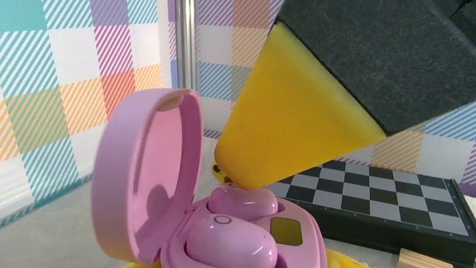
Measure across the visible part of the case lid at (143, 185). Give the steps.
True span ~ 3.7 cm
Edge pixels: (131, 261), (160, 89)
Span in the image = sqrt((160 - 131)**2 + (261 - 89)**2) = 174 px
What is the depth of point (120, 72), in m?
0.65
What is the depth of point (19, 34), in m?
0.46
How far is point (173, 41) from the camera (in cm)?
78.2
